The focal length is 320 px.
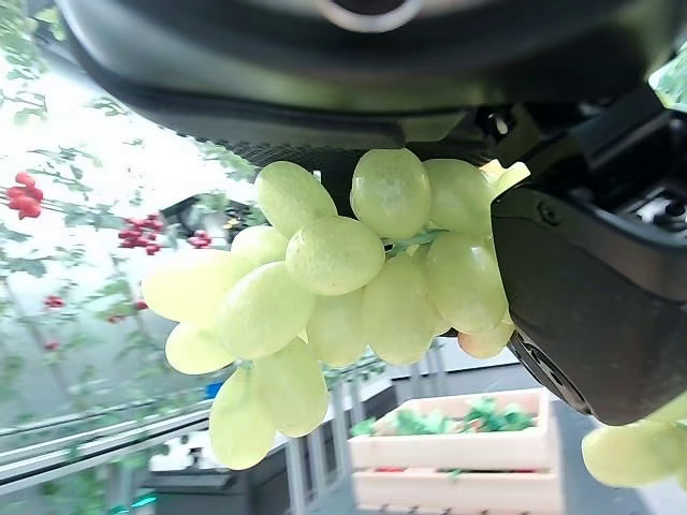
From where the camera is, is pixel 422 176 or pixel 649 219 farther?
pixel 422 176

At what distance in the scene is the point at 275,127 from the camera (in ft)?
0.18

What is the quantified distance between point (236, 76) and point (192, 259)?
6.7 cm

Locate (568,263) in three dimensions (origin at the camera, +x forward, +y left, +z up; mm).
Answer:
(62, -38, 1)

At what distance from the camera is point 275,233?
10.1 centimetres

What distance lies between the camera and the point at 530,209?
0.06 m

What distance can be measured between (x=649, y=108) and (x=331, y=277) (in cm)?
6.4

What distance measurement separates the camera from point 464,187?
0.09 meters

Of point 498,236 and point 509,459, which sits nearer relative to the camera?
point 498,236

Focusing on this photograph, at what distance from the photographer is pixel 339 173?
100 mm

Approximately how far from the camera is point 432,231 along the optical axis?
0.09 m

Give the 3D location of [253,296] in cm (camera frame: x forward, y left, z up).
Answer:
(8.3, 2.7, -0.7)

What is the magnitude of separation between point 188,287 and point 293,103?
0.218 ft

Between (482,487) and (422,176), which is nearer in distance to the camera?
(422,176)

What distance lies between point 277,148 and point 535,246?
6.0 cm

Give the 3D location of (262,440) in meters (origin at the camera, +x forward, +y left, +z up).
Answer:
(0.098, 0.029, -0.051)

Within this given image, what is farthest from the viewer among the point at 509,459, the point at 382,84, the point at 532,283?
the point at 509,459

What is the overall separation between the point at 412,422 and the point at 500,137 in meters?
0.88

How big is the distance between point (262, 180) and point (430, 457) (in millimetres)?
722

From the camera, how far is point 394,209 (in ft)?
0.26

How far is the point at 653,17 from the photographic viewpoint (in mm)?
40

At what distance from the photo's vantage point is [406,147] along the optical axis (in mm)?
82

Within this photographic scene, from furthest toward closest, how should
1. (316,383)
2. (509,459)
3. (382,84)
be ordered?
(509,459)
(316,383)
(382,84)
